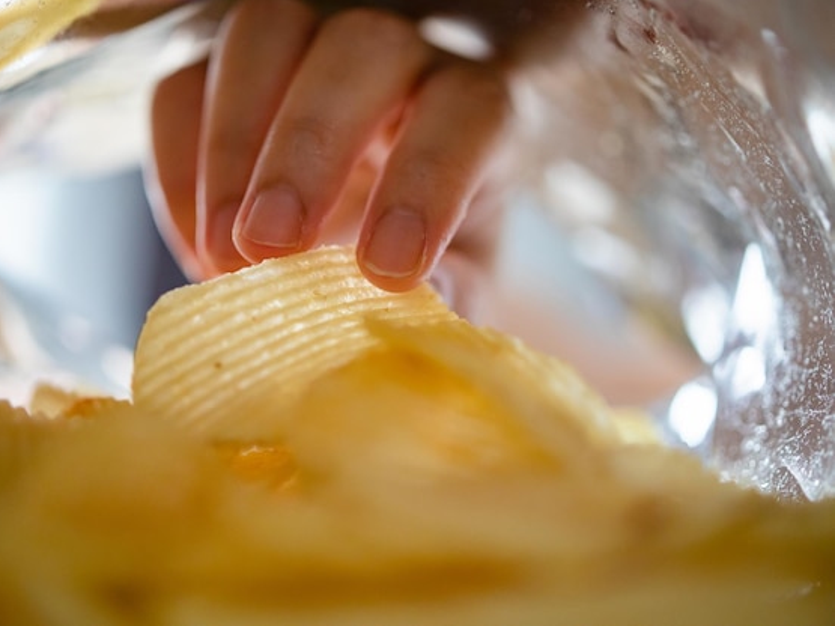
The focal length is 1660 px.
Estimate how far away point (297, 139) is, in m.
0.36
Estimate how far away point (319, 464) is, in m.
0.24
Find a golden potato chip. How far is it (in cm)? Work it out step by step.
Position in the image: (262, 336)
Edge pixels: (133, 381), (428, 288)
Apparent span = sqrt((428 - 133)^2 + (381 - 288)^2) = 309 px
True span: about 5.0 cm
Depth = focal length * true span / apparent span = 1660 * 5.0 / 309 = 26.9 cm
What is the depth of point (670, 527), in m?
0.23
